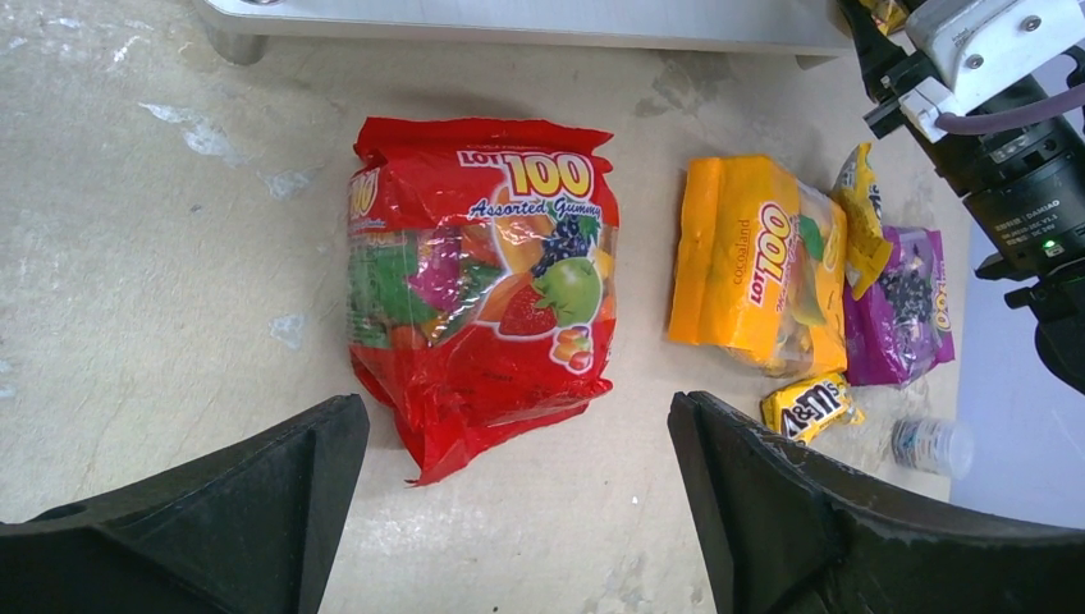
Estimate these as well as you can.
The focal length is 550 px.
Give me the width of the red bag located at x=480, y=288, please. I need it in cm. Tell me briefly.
12.9 cm
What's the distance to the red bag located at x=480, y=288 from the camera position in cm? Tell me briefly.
Somewhere near 23.4 cm.
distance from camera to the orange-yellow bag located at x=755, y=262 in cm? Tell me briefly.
The orange-yellow bag located at x=755, y=262 sits about 34.9 cm away.
